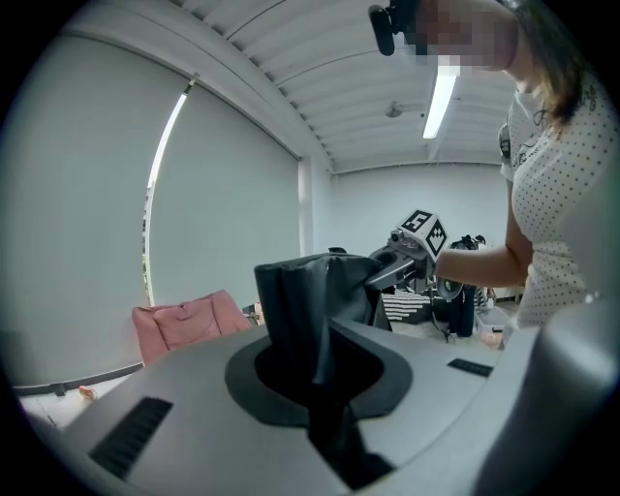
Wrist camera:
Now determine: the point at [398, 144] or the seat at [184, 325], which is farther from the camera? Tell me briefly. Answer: The point at [398, 144] is further away.
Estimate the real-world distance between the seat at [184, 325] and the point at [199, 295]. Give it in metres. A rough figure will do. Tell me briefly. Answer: About 0.3 m apart.
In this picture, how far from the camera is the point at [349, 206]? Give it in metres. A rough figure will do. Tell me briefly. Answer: 2.7 m or so.
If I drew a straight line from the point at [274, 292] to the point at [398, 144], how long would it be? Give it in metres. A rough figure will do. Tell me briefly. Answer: Looks like 2.9 m.
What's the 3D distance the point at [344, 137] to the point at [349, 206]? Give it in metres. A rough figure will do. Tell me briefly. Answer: Estimated: 1.2 m.
